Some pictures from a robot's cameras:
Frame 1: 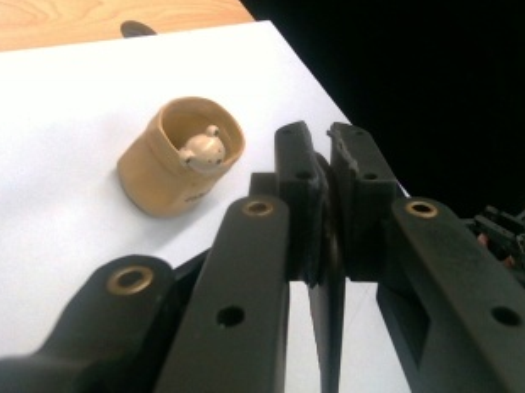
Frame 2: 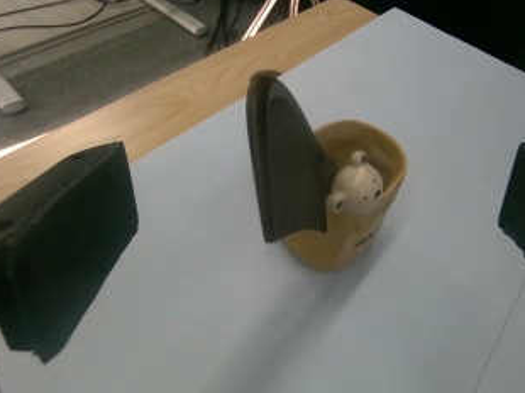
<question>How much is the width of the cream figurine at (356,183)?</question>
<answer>25 mm</answer>
